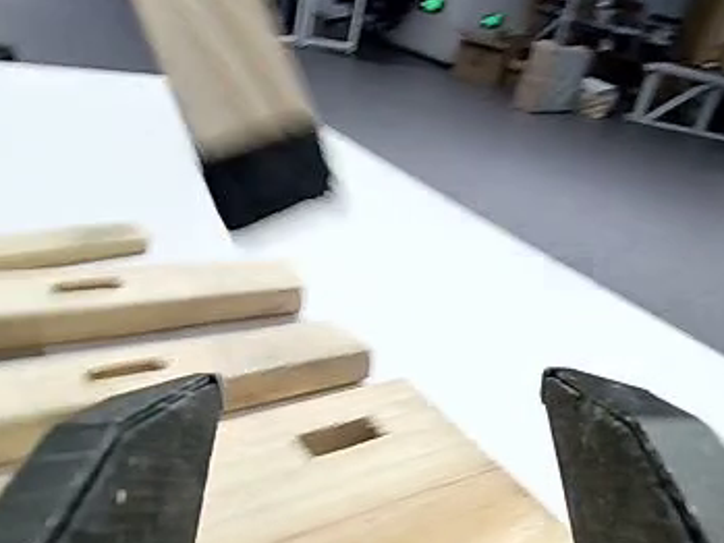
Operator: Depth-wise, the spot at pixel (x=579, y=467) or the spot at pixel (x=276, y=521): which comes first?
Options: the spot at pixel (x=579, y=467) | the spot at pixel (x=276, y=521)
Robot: the spot at pixel (x=579, y=467)
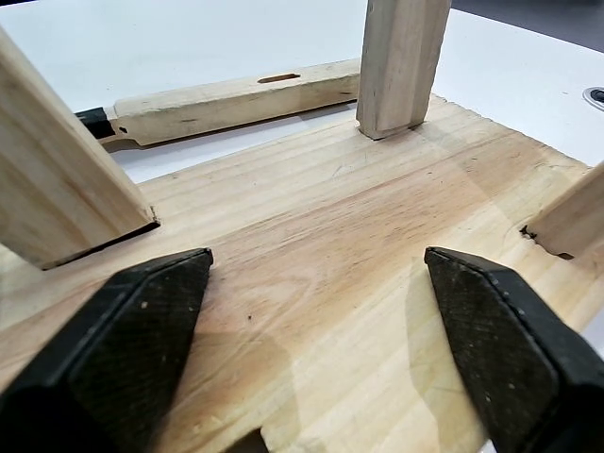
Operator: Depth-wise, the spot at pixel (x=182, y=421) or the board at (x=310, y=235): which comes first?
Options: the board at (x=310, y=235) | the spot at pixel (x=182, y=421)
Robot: the spot at pixel (x=182, y=421)
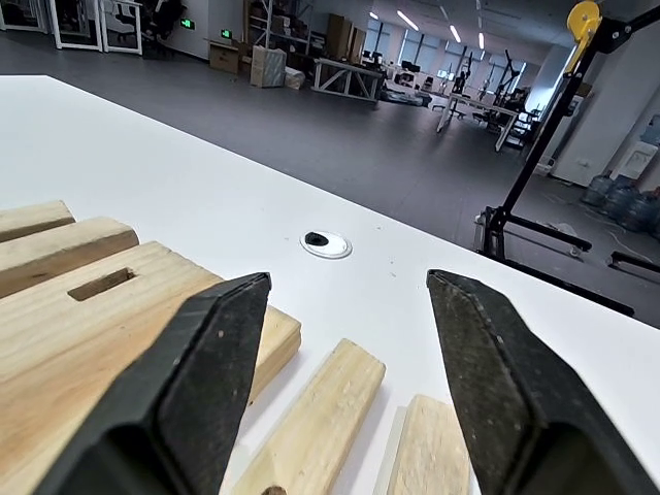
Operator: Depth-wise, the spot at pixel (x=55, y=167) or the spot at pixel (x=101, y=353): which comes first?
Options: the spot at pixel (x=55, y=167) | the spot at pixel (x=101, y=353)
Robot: the spot at pixel (x=101, y=353)
